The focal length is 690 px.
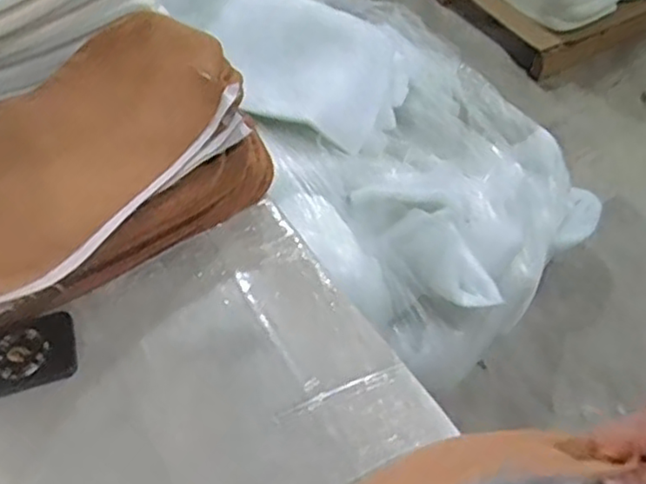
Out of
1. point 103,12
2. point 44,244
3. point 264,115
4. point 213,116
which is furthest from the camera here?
point 264,115

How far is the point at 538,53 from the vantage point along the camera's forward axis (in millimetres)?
2031

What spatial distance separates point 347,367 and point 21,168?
0.429 meters

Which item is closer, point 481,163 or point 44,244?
point 44,244

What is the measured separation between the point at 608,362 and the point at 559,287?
19.0 centimetres

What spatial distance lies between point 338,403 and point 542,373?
0.928 meters

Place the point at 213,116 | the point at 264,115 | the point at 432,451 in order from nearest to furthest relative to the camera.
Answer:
1. the point at 432,451
2. the point at 213,116
3. the point at 264,115

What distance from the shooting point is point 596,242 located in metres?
1.581

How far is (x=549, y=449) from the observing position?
0.535 meters

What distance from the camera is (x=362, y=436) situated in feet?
2.259

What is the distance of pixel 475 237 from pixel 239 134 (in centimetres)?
59.3

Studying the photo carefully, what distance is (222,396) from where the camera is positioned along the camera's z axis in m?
0.702

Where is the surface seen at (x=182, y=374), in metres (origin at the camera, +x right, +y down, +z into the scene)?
(-0.146, 0.138, 0.712)

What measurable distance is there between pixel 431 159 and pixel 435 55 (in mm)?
392

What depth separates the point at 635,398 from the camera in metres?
1.444

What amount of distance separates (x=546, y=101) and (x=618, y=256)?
0.484 metres

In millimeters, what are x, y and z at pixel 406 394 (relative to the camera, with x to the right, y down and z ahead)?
(85, 155, 709)

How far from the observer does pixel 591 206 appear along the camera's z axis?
1561 mm

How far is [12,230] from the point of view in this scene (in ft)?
2.293

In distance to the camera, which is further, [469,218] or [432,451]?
[469,218]

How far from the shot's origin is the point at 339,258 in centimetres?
119.6

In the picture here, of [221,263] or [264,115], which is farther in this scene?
[264,115]

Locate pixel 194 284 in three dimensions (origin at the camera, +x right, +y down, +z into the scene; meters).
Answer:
(-0.151, 0.049, 0.798)
